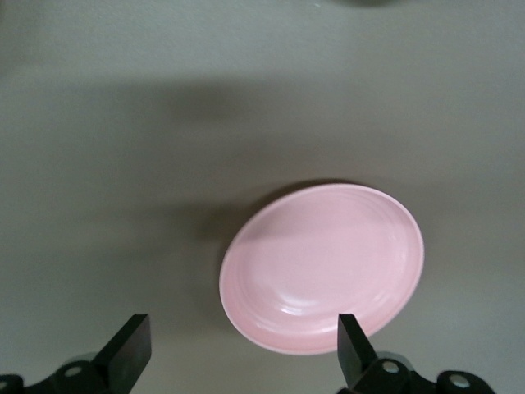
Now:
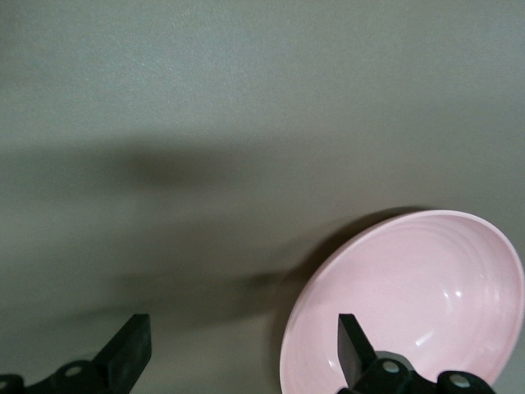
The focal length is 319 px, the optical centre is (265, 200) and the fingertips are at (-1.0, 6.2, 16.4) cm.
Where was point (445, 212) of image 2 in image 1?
[367, 189]
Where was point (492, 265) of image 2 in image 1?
[400, 233]
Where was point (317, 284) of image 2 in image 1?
[252, 226]
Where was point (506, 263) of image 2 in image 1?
[412, 234]
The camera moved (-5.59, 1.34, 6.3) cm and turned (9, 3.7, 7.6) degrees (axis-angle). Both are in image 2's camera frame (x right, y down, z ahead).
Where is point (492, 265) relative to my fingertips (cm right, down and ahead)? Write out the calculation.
In image 1: (400, 233)
Lens distortion: small
With the camera's turn undone = (400, 233) rotated by (-9, -3.7, -7.6) degrees = (386, 266)
Parallax in x = 386 - 492 = -106 px
Pixels from centre = 386 - 265 = 121 px
Depth = (focal length · move right - pixels from centre · move ahead) / parallax = (319 · (-5.59) - 121 · 6.3) / (-106) = (-1783.21 - 762.3) / (-106) = -2545.51 / (-106) = 24.0 cm
Right of the camera ≈ 17.3 cm
Down from the camera ≈ 4.9 cm
Offset = (right, down, depth) - fingertips = (17.3, 4.9, 24.0) - (-1.0, 6.2, 16.4) = (18.3, -1.3, 7.6) cm
Between the fingers? no
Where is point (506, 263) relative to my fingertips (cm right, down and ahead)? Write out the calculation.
In image 1: (412, 234)
Lens distortion: small
With the camera's turn undone = (412, 234) rotated by (-9, -3.7, -7.6) degrees = (397, 266)
Parallax in x = 397 - 506 = -109 px
Pixels from centre = 397 - 265 = 132 px
Depth = (focal length · move right - pixels from centre · move ahead) / parallax = (319 · (-5.59) - 132 · 6.3) / (-109) = (-1783.21 - 831.6) / (-109) = -2614.81 / (-109) = 24.0 cm
Right of the camera ≈ 18.4 cm
Down from the camera ≈ 4.7 cm
Offset = (right, down, depth) - fingertips = (18.4, 4.7, 24.0) - (-1.0, 6.2, 16.4) = (19.4, -1.5, 7.6) cm
Between the fingers? no
